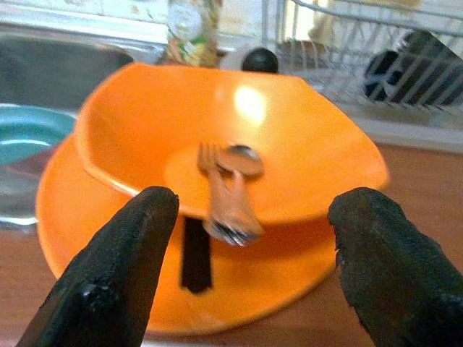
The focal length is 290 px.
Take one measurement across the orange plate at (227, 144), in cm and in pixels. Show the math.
Physical span ≈ 18.0 cm
Opposite edges: (75, 132), (381, 158)
Span in the image = √((381 - 75)² + (158 - 132)²) = 307 px
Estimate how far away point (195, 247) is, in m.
0.181
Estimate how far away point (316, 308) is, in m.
0.167
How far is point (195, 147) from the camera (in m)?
0.260
